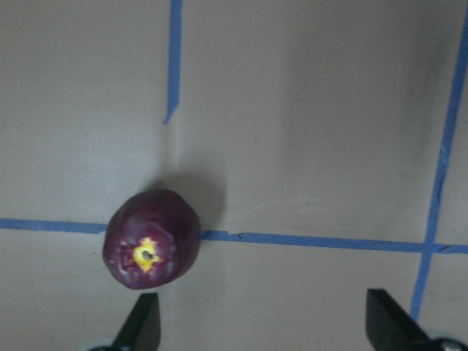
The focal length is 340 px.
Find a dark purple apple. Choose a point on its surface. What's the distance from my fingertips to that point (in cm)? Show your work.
Where the fingertips would meet: at (260, 297), depth ≈ 16.0 cm
Dark purple apple: at (153, 234), depth ≈ 24.3 cm
Ahead = object depth - fingertip depth = 24.3 - 16.0 = 8.3 cm
Right of the fingertips ≈ -7.0 cm
Down from the fingertips ≈ -1.6 cm
Straight-line distance = √(ahead² + right² + down²) = √(8.3² + (-7.0)² + (-1.6)²) = 11.0 cm
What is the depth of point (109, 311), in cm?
33.2
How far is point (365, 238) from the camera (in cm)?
31.8
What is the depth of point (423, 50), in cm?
28.3
